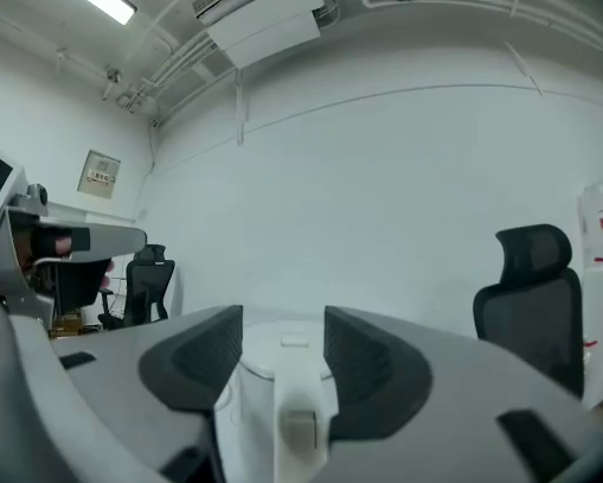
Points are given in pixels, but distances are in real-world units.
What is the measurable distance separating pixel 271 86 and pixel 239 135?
0.602m

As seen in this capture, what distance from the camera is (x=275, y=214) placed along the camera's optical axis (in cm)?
112.1

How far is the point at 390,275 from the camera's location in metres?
0.879

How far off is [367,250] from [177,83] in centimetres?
268.8

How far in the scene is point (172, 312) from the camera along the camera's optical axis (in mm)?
1418

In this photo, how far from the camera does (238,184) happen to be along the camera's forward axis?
1.242m

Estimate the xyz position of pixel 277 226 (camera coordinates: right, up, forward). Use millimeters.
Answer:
(-148, 95, 1110)

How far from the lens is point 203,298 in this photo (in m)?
1.284

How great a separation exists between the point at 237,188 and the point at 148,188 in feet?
5.207

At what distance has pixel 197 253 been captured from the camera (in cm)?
134.1

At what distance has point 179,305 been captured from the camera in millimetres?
1384

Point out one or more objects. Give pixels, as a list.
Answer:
- kettle (280, 418)

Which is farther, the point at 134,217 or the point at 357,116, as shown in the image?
the point at 134,217

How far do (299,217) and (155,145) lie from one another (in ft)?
7.999

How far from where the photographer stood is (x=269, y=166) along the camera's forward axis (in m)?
1.163

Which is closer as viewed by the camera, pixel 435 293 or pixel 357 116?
pixel 435 293

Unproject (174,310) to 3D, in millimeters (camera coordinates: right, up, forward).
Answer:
(-1157, -676, 1407)

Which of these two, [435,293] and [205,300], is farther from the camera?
[205,300]
